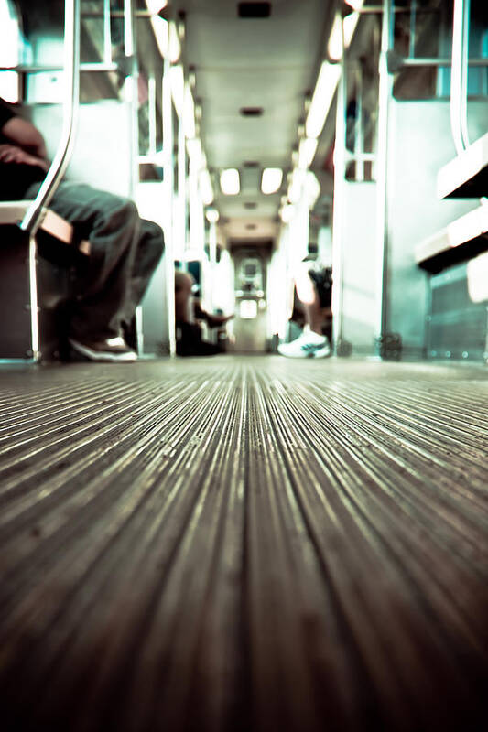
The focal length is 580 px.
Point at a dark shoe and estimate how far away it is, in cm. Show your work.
Position in the image: (104, 349)
Edges: (70, 344), (135, 354)
Apparent span = sqrt((135 - 70)**2 + (354 - 344)**2) = 66 px
Actual span ~ 25.8 cm
Distance from the camera = focal length * actual span / apparent span = 580 * 25.8 / 66 = 226.7 cm
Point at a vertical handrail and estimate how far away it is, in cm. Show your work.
Position in the image: (338, 205)
Edges: (335, 350), (343, 43)
Apparent span = sqrt((343 - 335)**2 + (350 - 43)**2) = 307 px
Actual span ~ 179.3 cm
Distance from the camera = focal length * actual span / apparent span = 580 * 179.3 / 307 = 338.7 cm
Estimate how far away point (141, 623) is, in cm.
71.3
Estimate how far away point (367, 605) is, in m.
0.722
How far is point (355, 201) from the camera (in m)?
3.383
